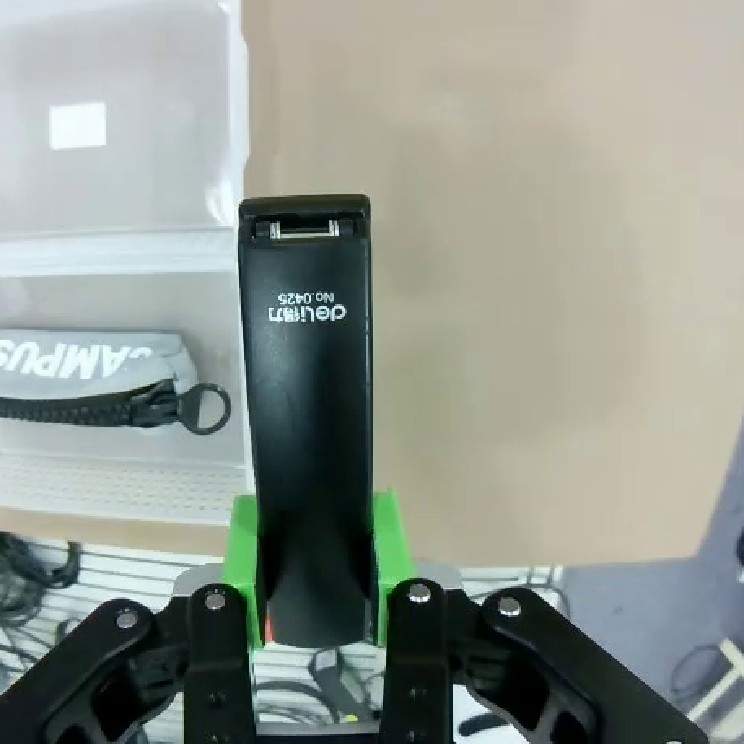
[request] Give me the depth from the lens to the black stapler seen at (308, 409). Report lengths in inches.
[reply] 5.2 in.
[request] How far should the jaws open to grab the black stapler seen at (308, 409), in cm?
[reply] 2.8 cm.
